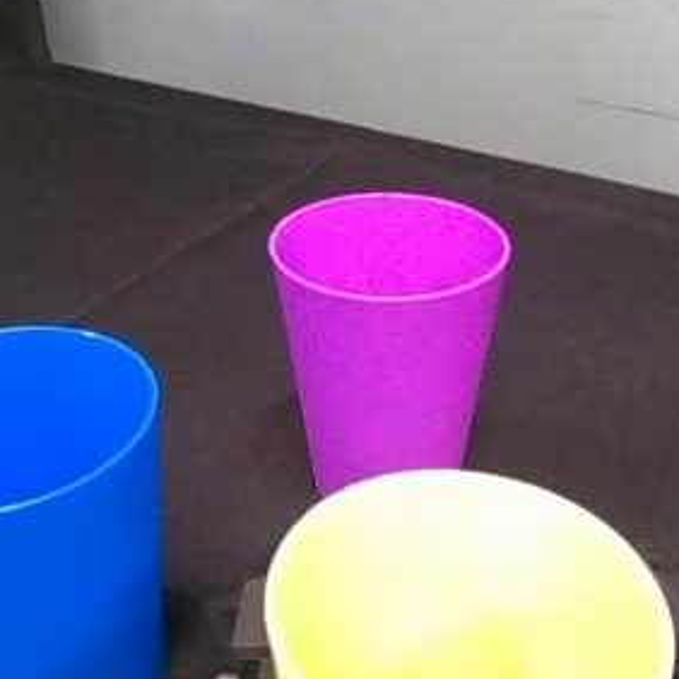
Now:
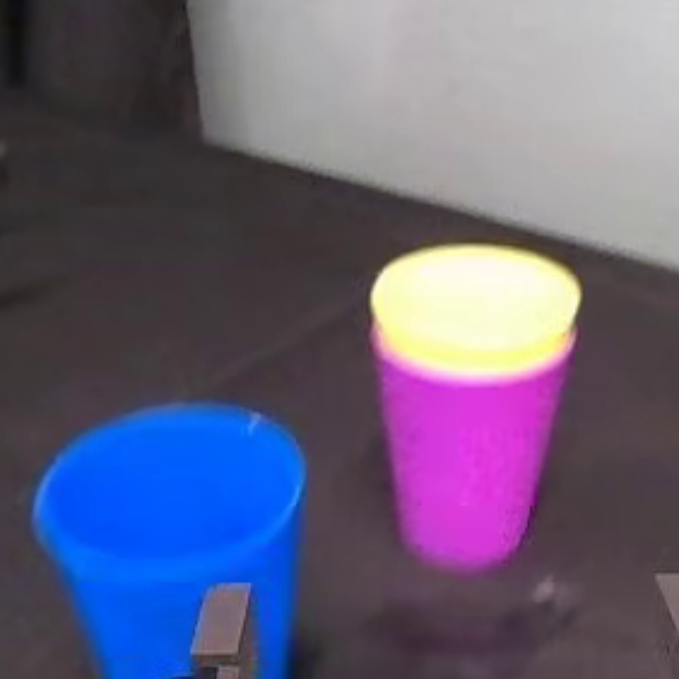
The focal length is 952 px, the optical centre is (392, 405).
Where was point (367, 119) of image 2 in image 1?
[230, 40]
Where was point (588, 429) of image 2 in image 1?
hidden
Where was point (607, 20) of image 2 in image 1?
out of view
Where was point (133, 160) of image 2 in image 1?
out of view
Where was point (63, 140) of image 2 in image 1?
out of view
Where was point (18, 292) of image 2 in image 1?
out of view
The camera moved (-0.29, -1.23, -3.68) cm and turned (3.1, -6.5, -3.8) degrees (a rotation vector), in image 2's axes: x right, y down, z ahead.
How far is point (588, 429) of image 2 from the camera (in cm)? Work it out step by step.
Same point in image 1: hidden, so can't triangulate
Depth by eye ≈ 39.9 cm
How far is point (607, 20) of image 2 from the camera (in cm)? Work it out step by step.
Same point in image 1: out of view, so can't triangulate
Depth by eye ≈ 76.8 cm
